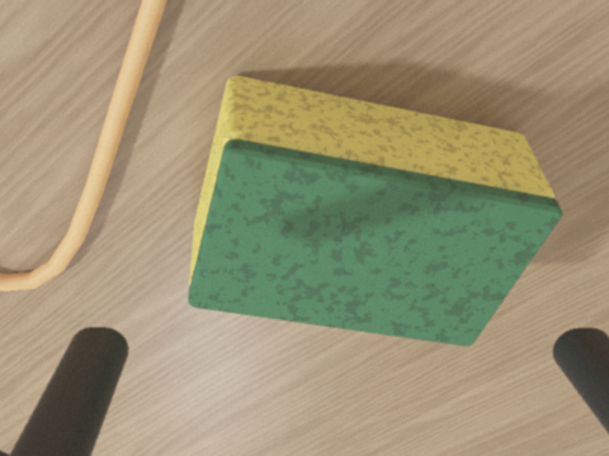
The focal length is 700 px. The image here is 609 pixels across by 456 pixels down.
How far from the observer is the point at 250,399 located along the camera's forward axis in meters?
0.300

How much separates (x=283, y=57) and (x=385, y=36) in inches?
1.10

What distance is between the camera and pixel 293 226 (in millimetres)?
184

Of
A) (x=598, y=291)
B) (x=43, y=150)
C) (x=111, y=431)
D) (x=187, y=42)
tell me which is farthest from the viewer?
(x=111, y=431)

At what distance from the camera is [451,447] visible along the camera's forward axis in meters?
0.334

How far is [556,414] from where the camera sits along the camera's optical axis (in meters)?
0.319

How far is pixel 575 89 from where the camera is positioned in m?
0.204

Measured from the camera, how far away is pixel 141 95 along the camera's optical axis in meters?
0.196

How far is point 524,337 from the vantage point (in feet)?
0.920

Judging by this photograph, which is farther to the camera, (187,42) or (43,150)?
(43,150)

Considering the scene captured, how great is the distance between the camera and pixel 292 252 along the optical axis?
190 mm

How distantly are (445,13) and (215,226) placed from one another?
0.083 metres

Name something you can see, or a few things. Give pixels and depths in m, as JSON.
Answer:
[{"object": "sponge", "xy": [363, 215], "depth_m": 0.183}]

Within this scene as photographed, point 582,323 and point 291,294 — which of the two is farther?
point 582,323

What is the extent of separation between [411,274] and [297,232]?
0.120 feet

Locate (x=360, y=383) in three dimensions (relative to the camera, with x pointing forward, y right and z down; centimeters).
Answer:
(29.6, 2.4, 6.5)

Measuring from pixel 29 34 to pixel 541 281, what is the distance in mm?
190

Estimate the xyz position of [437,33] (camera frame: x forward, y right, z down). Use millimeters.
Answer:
(190, 35, -52)
